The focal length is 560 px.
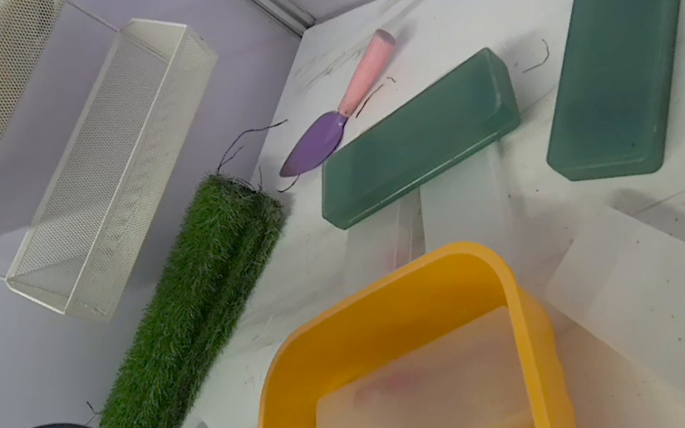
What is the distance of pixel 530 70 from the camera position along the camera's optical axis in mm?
462

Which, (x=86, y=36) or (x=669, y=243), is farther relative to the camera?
(x=86, y=36)

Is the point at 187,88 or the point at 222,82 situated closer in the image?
the point at 187,88

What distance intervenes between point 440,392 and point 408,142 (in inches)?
7.76

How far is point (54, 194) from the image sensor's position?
0.695 m

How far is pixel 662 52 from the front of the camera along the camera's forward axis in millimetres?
350

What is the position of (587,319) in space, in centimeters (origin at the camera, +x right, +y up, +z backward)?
(14.2, -5.7, -32.0)

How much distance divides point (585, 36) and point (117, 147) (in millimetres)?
564

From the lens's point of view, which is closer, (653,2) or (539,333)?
(539,333)

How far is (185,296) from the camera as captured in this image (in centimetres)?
68.0

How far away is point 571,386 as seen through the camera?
0.339 meters

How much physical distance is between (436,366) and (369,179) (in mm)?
171

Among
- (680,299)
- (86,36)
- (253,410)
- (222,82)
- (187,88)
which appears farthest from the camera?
(222,82)

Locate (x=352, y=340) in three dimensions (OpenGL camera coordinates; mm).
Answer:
(9, -92, -443)

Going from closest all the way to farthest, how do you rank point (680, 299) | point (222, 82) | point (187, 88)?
point (680, 299), point (187, 88), point (222, 82)

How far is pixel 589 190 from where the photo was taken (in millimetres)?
379

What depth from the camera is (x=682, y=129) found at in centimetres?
34.3

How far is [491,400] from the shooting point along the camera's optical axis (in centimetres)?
35.4

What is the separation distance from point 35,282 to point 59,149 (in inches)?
6.12

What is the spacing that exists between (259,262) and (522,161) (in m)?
0.364

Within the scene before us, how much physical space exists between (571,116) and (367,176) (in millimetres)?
185

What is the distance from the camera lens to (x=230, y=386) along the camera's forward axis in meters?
0.649

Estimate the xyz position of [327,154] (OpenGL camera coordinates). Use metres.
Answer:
(-0.017, 0.067, -0.662)
